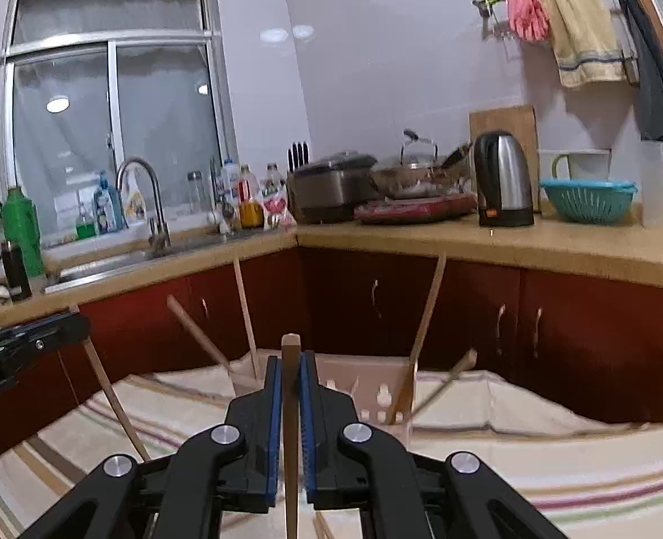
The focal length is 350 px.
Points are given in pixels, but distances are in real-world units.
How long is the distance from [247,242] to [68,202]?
3.126 ft

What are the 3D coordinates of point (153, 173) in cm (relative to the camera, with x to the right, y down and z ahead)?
(-67.0, -37.3, 116.5)

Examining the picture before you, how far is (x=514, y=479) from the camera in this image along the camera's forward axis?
0.975 ft

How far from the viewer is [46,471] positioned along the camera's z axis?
1.031ft

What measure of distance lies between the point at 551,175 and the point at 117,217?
5.049ft

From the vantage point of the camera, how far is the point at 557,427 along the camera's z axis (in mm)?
384

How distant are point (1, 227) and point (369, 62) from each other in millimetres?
1688

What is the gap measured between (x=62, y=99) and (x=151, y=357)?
134.2 cm

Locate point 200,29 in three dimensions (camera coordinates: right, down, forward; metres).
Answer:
(-0.651, -1.297, 1.437)

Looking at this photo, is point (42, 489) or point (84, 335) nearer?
point (84, 335)

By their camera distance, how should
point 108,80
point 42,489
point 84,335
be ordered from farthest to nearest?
point 108,80 → point 42,489 → point 84,335

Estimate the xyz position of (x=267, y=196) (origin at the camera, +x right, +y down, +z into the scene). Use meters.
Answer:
(-0.251, -0.292, 1.356)

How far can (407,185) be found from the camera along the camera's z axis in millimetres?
984

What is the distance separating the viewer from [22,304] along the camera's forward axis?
582 millimetres

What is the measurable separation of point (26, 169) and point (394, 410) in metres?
1.717

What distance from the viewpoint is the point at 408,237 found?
2.541ft

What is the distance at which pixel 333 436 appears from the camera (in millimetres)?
82

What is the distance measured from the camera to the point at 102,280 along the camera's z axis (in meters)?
0.733

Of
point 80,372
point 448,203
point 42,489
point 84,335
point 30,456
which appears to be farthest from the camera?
point 448,203

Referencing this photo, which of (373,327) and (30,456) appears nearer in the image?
(30,456)

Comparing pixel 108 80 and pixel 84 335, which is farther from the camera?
pixel 108 80

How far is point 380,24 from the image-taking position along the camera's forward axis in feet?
4.068

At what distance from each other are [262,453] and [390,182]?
1.003 meters
